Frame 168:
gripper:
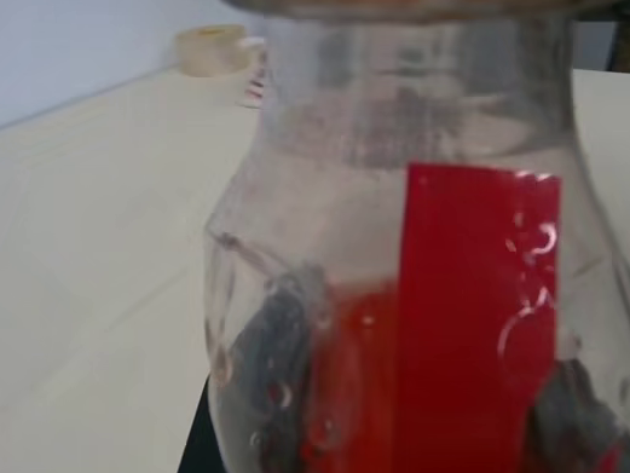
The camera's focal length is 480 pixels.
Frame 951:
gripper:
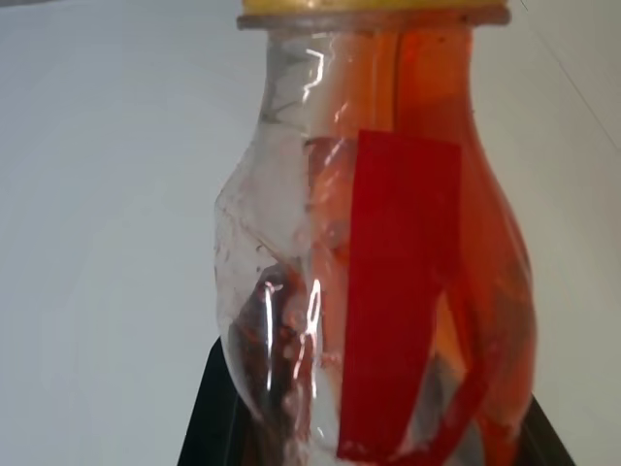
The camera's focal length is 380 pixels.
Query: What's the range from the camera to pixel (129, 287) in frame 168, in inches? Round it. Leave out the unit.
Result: 13
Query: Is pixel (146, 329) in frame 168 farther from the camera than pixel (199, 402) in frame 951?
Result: yes
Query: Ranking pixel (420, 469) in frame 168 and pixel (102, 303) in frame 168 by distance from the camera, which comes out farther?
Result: pixel (102, 303) in frame 168
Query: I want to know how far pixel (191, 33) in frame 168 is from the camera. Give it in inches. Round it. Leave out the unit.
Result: 29
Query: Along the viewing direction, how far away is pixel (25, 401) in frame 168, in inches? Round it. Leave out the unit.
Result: 10
